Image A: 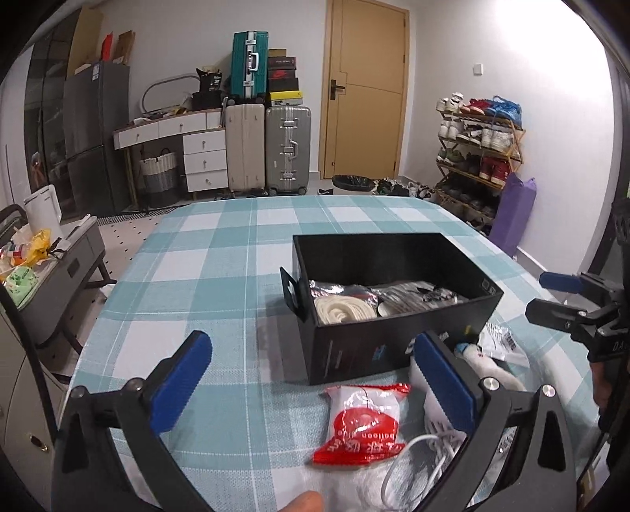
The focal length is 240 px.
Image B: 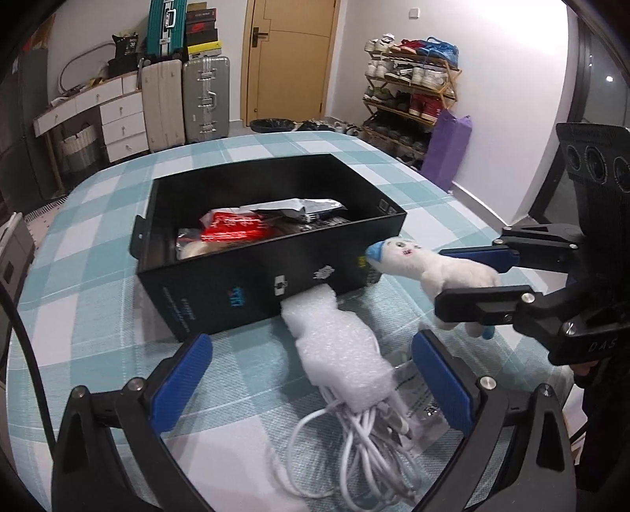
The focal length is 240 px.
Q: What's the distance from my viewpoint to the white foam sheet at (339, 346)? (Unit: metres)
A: approx. 0.125 m
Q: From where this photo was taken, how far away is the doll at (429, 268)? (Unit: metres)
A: approx. 0.126 m
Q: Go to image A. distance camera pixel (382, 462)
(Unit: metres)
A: approx. 0.127 m
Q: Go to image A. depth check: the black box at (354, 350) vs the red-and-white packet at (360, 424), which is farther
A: the black box
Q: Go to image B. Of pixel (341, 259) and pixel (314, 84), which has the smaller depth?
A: pixel (341, 259)
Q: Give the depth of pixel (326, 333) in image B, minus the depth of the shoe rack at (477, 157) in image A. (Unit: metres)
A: -1.201 m
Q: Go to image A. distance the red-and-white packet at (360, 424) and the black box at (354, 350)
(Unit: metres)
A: approx. 0.055 m
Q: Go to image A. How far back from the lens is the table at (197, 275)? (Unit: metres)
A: approx. 0.303 m
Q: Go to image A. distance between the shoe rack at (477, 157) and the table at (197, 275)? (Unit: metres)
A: approx. 1.869 m
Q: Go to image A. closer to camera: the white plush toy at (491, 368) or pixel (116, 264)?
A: the white plush toy at (491, 368)
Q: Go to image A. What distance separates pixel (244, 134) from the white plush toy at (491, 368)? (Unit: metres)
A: approx. 2.019 m
